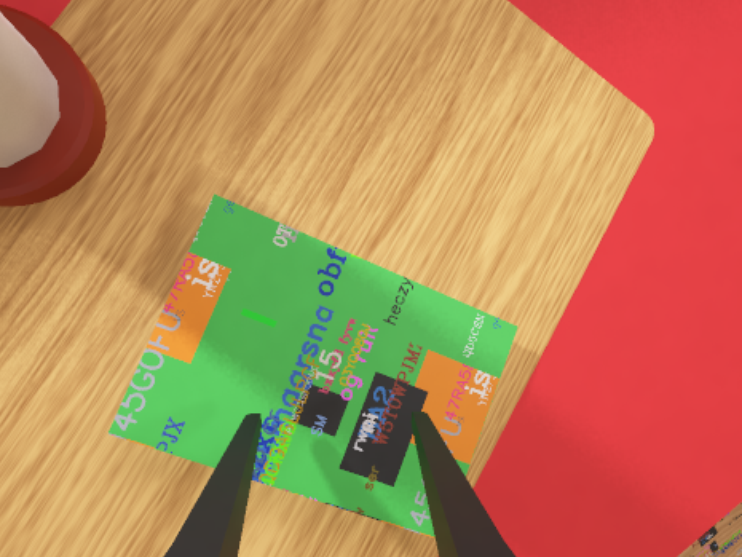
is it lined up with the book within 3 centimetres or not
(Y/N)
Y
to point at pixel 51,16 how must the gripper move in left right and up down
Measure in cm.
Correction is 14.3 centimetres left and 15.9 centimetres up.
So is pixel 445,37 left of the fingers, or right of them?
Pixel 445,37? right.
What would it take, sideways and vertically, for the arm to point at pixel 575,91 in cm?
Correction is 15.6 centimetres right and 12.6 centimetres up.
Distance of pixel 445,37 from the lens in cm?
Somewhere near 24.9 centimetres.
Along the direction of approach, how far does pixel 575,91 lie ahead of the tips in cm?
Around 15.8 centimetres forward.
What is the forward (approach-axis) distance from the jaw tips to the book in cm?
3.5 centimetres in the pointing direction.
